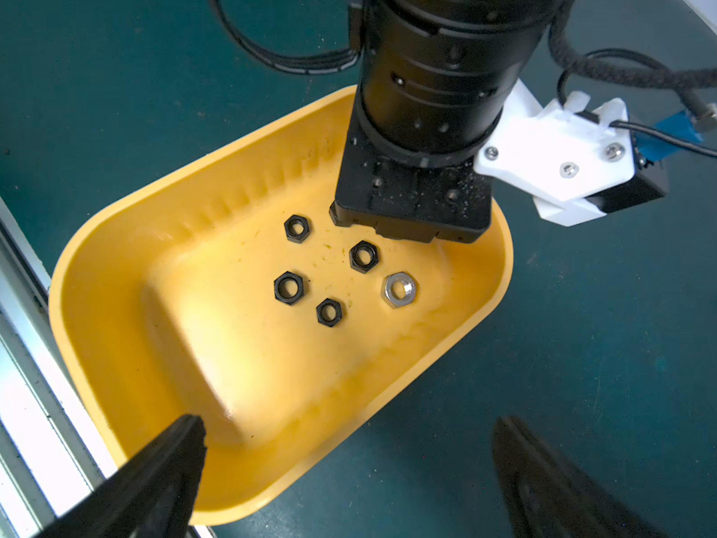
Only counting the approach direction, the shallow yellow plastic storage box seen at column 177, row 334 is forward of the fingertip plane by 10.7 centimeters.
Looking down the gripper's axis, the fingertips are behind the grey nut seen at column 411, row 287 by 14.4 centimeters.
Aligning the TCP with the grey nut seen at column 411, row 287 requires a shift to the right.
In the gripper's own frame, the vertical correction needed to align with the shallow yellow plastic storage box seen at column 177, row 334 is 5.0 centimeters down.
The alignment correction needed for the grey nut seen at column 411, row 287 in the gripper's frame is 5.5 centimeters to the right and 3.5 centimeters down.
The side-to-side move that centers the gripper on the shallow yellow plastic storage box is 11.6 centimeters to the left.
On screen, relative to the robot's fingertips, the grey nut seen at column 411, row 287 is higher.
